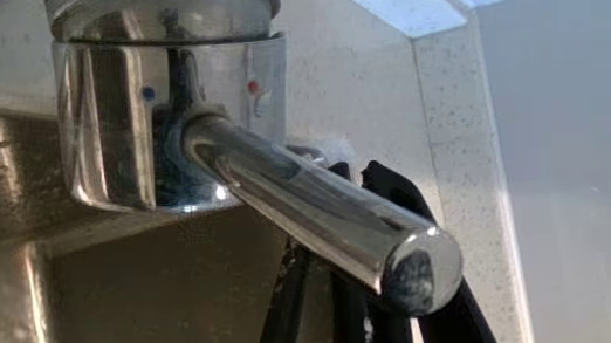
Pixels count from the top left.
(1) Find the distance between the spot at pixel (434, 105) and the camera.
Solution: It's 570 mm away.
(2) How far is the spot at pixel (548, 57) from the spot at pixel (555, 214)?
Solution: I'd say 110 mm.
(3) how far between the spot at pixel (585, 338) and the spot at pixel (458, 91)
Solution: roughly 198 mm
